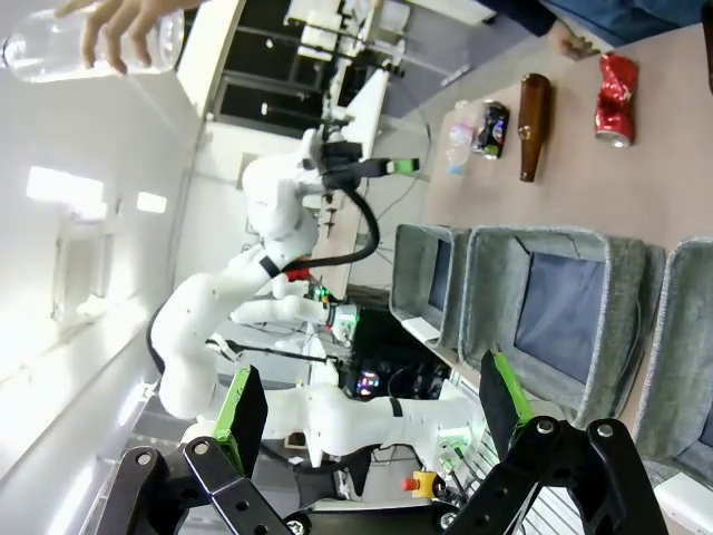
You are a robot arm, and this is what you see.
[request] How far is the point at <84, 190> to the point at <48, 183>?
1: 0.47 m
2: 0.31 m
3: 0.20 m
4: 0.13 m
[reply] 1
[request] Work out how far the point at <469, 250> is from the point at <504, 347>.
1: 0.10 m
2: 0.16 m
3: 0.25 m
[reply] 2
[request] If you measured straight from the point at <388, 388> to the point at <520, 282> with a ruler, what would you get?
1: 0.97 m
2: 0.53 m
3: 1.79 m
4: 3.30 m
[reply] 3
[request] please estimate depth for the point at <520, 282>
1: 0.59 m
2: 0.30 m
3: 1.13 m
[reply] 1
[request] does the camera sit more than 2 m from the point at <146, 422>
1: Yes
2: No
[reply] 1
[request] The point at <388, 388> — depth?
1: 1.07 m
2: 2.27 m
[reply] 2
[request] Range to the point at <469, 250>?
1: 0.59 m
2: 0.35 m
[reply] 1
[request] How far from the camera would you say the point at <84, 190> is?
1: 5.06 m
2: 20.96 m
3: 10.30 m
4: 2.49 m
[reply] 4
